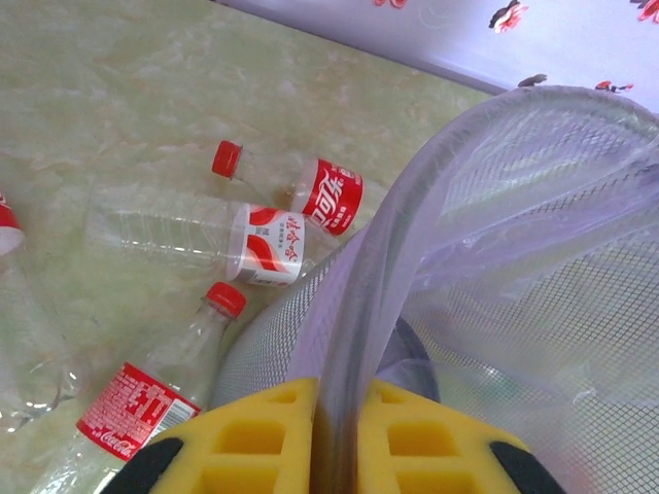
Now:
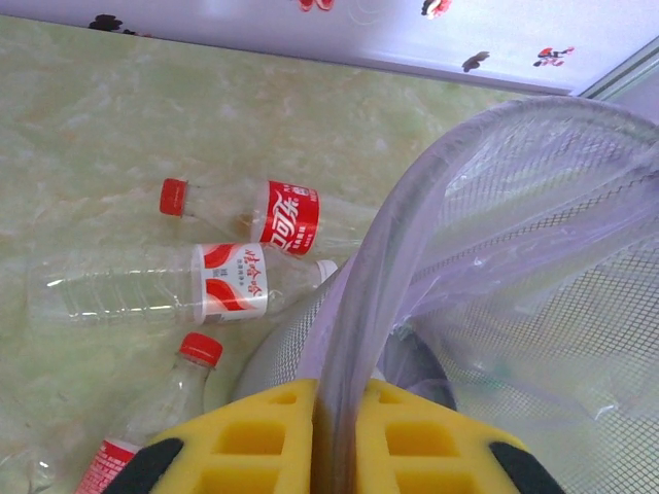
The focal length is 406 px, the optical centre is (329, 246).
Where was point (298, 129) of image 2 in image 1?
[350, 116]
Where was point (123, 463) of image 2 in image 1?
[146, 389]
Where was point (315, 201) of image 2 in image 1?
[359, 185]
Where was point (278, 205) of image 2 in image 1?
[324, 182]
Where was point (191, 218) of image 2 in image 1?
[238, 181]
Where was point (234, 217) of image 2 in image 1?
[279, 187]
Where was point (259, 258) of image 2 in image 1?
[300, 227]
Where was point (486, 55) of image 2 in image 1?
[543, 78]
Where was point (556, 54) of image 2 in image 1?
[614, 88]
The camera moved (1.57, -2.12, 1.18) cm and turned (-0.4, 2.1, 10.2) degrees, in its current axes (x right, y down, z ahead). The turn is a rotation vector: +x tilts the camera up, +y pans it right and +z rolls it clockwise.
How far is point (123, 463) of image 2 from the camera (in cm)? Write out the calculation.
In image 1: (146, 389)
Lens distortion: small
With the camera's turn undone = (146, 389) rotated by (0.4, -2.1, -10.2) degrees = (157, 420)
Shift in y = 420 - 463 = -43 px
Pixels from centre = 420 - 246 = 174 px
Depth = (focal length × move down - pixels from centre × move ahead) / shift = (406 × (-2.12) - 174 × 1.18) / (-43) = (-860.72 - 205.32) / (-43) = -1066.04 / (-43) = 24.8 cm
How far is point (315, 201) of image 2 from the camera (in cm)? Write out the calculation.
In image 1: (359, 185)
Lens distortion: small
With the camera's turn undone = (359, 185) rotated by (0.4, -2.1, -10.2) degrees = (333, 179)
Shift in y = 179 - 201 = -22 px
Pixels from centre = 179 - 246 = -67 px
Depth = (focal length × move down - pixels from centre × move ahead) / shift = (406 × (-2.12) - (-67) × 1.18) / (-22) = (-860.72 - (-79.06)) / (-22) = -781.66 / (-22) = 35.5 cm
